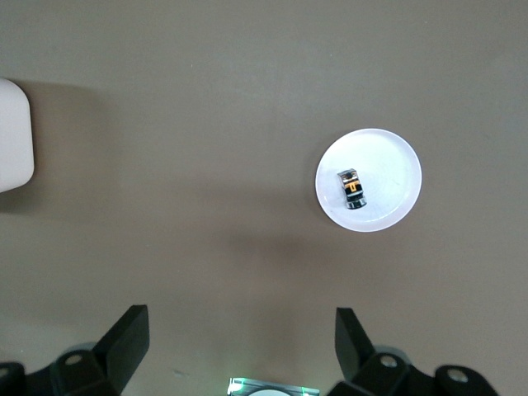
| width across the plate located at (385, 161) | 0.19 m. |
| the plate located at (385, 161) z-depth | 0.57 m. |
